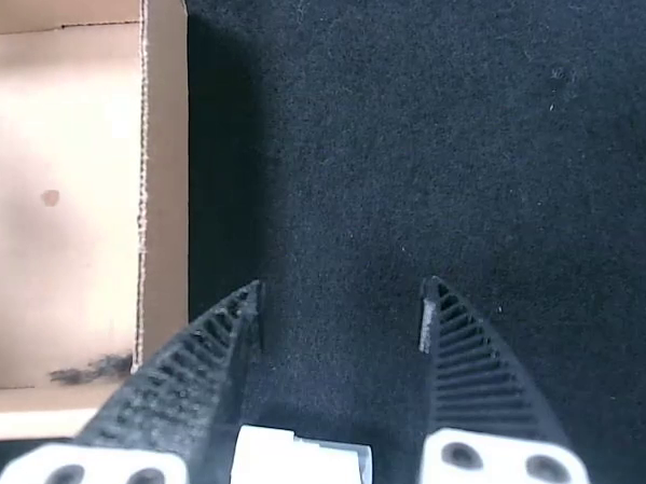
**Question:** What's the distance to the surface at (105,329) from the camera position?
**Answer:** 17.0 centimetres.

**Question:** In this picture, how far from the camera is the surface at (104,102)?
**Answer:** 18.7 centimetres.

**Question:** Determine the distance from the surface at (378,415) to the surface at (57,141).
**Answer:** 15.4 centimetres.

